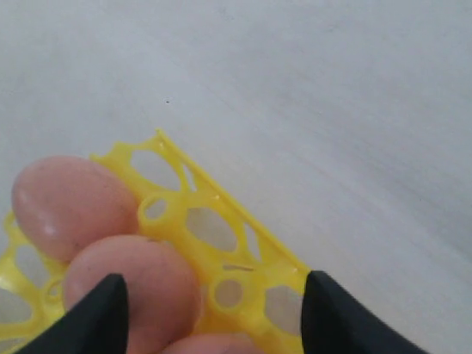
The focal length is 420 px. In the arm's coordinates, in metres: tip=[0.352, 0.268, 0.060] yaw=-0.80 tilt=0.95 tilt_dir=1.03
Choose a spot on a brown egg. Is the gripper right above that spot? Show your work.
Brown egg: at (71, 202)
Spot straight below the gripper: (250, 337)
Gap right in the image ≈ -0.060 m
Gap up in the image ≈ 0.044 m
Image right, in the arm's axes = (cos(yaw), sin(yaw)) = (cos(-0.80), sin(-0.80)) = (0.697, -0.717)
Image up, in the arm's axes = (-sin(yaw), cos(yaw)) = (0.717, 0.697)
Move = gap right × image right + gap up × image up = -0.060 × (0.697, -0.717) + 0.044 × (0.717, 0.697) = (-0.010, 0.074) m
Target = tip + move = (0.352, 0.268) + (-0.010, 0.074) = (0.342, 0.342) m
Distance to move = √((-0.010)² + 0.074²) = 0.075 m
Lined up (within 0.02 m)? 0.075 ≥ 0.02, so no
